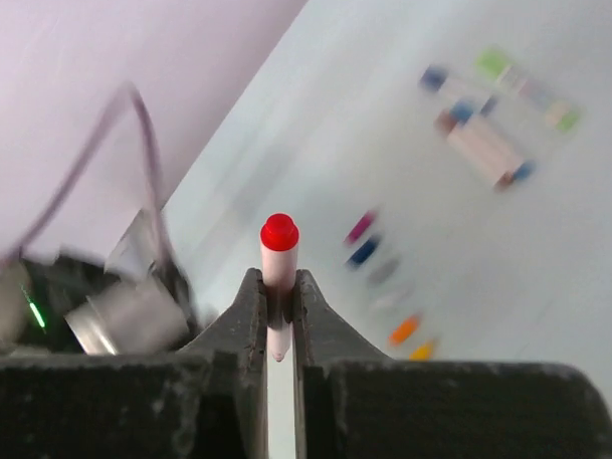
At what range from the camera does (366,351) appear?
8.1cm

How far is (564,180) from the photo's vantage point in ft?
1.281

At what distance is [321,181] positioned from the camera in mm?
597

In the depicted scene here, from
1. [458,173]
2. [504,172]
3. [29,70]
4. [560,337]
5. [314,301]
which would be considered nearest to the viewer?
[314,301]

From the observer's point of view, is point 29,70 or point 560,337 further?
point 29,70

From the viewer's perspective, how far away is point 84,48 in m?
0.730

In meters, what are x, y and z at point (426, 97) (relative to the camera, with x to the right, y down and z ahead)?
(0.145, -0.159, 0.528)

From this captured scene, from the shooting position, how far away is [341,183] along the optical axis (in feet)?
1.868

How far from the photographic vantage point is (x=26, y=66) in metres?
0.701

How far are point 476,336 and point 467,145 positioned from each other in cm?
20.1

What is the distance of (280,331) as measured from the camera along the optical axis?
0.447 ft

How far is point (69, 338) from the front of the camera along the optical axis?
0.871 feet

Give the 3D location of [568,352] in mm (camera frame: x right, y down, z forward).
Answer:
(201, 94, 341)

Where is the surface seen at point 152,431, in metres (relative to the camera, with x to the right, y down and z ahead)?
(-0.012, 0.016, 0.033)

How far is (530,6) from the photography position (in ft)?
1.579

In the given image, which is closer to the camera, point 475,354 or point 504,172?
point 475,354

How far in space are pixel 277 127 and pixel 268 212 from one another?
0.527 ft

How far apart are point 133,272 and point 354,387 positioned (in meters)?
0.897

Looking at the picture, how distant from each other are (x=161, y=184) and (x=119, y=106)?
19.0cm

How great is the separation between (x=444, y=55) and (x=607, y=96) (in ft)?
0.644

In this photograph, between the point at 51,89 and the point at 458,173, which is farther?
the point at 51,89

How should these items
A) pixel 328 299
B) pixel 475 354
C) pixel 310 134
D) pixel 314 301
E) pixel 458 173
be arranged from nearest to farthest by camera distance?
pixel 314 301, pixel 475 354, pixel 458 173, pixel 328 299, pixel 310 134

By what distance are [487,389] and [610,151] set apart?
0.427 metres
